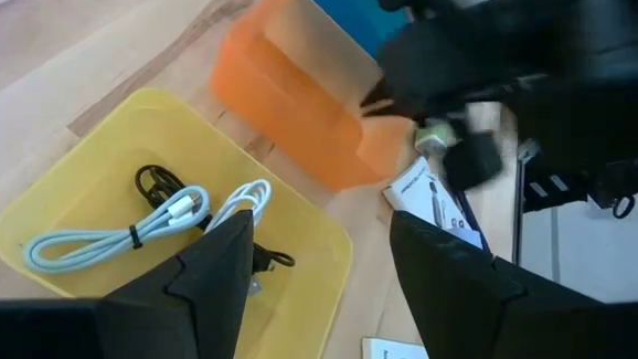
The yellow bin near (78, 171) left or right of gripper? Answer in JSON.
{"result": "left"}
i need to know: does the yellow bin near (78, 171) go farther from the camera or closer to the camera when it's moved to the orange bin near (371, 145)? Answer in JSON.
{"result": "farther"}
Spatially speaking, is the orange bin near (371, 145) on the right-hand side of the gripper? Answer in JSON.
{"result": true}
